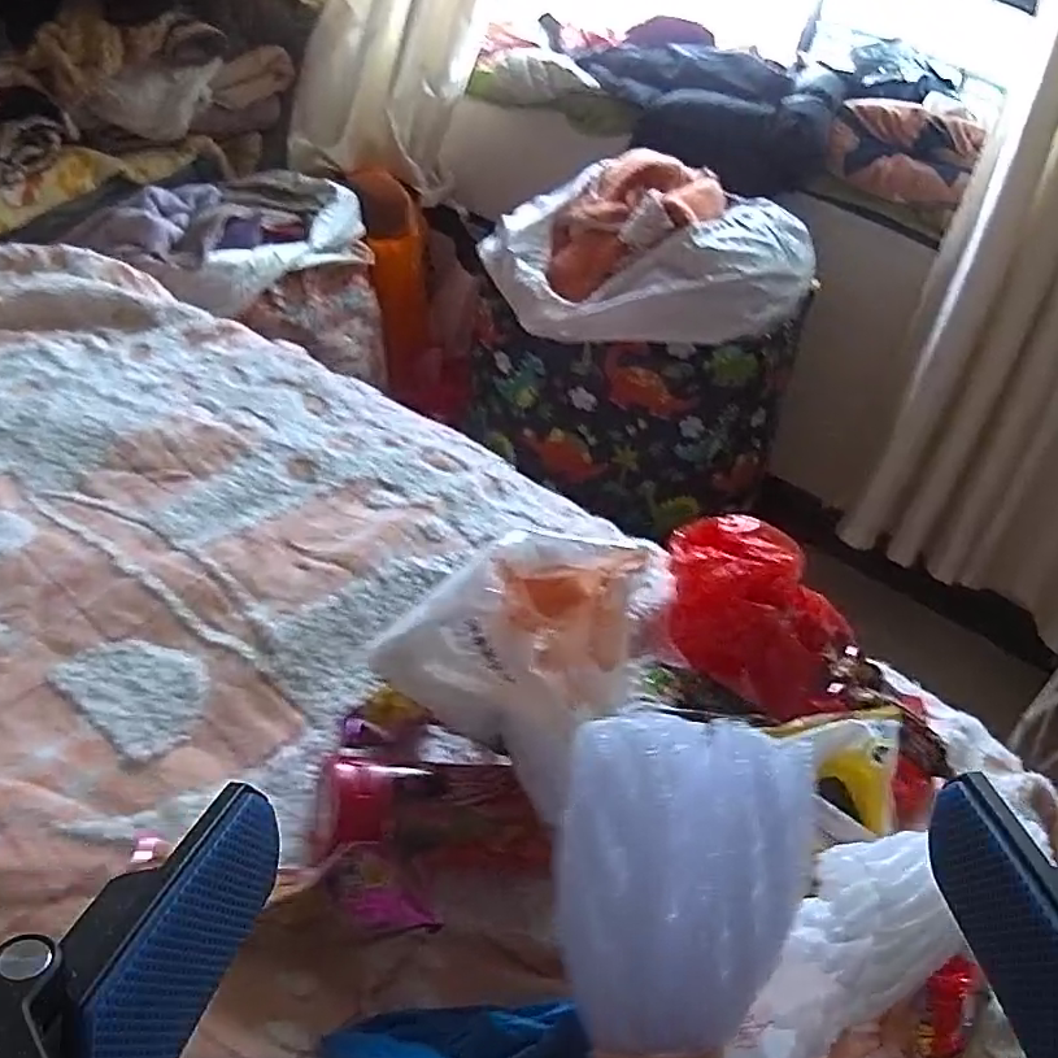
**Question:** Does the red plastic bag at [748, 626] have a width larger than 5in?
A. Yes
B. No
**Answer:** B

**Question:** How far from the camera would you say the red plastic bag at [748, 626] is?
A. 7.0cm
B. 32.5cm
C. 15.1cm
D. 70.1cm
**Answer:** B

